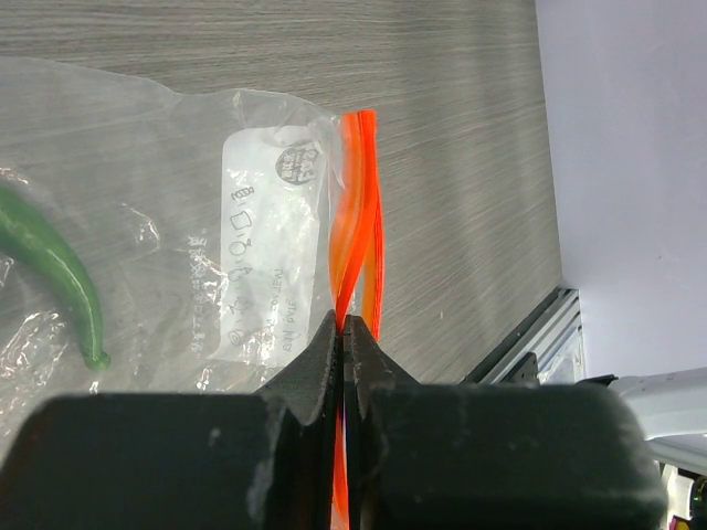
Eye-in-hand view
point x=432, y=115 distance from lens (centimeters) ... 46.1
point x=306, y=473 depth value (centimeters) ... 5.3
point x=173, y=325 depth estimate (centimeters) ... 28.0
est. distance point x=180, y=367 to point x=432, y=115 (centimeters) ... 35.0
which nearer point x=180, y=367 vs point x=646, y=308 ... point x=180, y=367
point x=582, y=60 compared to point x=183, y=60, nearer ... point x=183, y=60
line length point x=173, y=325 to point x=646, y=308 (centimeters) ... 74.9
measured distance point x=183, y=60 to point x=306, y=473 (centimeters) ... 29.3
